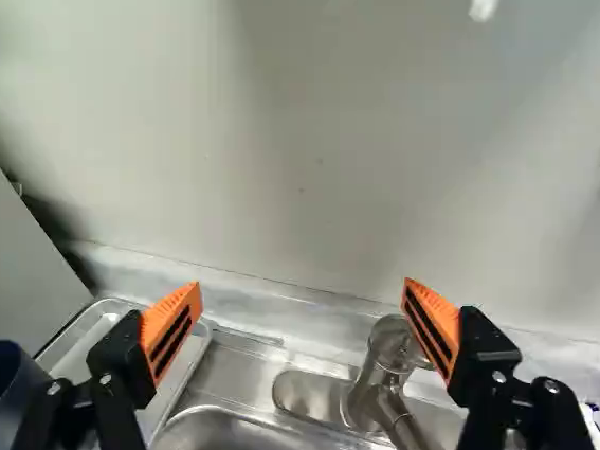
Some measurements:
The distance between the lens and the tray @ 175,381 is 35.7 centimeters.
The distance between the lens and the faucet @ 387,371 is 23.5 centimeters.
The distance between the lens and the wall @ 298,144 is 25.9 centimeters.
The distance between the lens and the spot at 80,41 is 24.9 centimeters.
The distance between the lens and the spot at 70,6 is 23.2 centimeters.
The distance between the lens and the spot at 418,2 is 17.7 centimeters.
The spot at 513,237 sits 26.3 centimeters from the camera.
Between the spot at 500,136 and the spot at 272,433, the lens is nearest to the spot at 500,136.
